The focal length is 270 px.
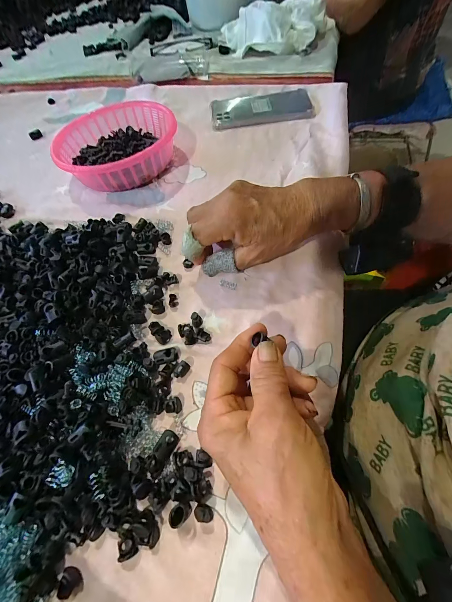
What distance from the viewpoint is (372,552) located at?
8.27 inches

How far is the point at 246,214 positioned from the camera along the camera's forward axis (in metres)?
0.235

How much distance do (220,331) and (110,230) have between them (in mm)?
187

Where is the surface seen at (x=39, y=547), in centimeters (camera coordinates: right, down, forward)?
(-12.5, 16.6, 18.4)

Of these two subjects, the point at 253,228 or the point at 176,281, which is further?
the point at 176,281

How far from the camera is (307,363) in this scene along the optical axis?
0.776 ft

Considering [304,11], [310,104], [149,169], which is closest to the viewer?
[149,169]

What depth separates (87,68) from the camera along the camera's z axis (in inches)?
27.01

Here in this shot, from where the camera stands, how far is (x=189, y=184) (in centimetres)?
38.6

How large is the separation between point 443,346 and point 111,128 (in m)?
0.527

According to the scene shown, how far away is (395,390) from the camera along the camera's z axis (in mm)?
212

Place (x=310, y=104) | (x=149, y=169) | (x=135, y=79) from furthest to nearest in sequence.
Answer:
1. (x=135, y=79)
2. (x=310, y=104)
3. (x=149, y=169)

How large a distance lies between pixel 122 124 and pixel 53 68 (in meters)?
0.517

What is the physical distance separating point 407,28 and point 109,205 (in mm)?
858

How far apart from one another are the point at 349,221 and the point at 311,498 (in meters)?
0.230

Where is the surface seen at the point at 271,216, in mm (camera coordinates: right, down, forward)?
(40, -75, 241)

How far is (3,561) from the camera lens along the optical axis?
0.180 metres

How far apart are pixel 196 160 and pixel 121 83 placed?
370 millimetres

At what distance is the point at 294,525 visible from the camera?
126 mm

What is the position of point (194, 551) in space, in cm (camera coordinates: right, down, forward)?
(-2.1, 16.7, 18.2)

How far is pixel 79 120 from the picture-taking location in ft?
1.386

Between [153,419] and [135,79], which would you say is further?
[135,79]

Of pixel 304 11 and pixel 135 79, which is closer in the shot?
pixel 135 79
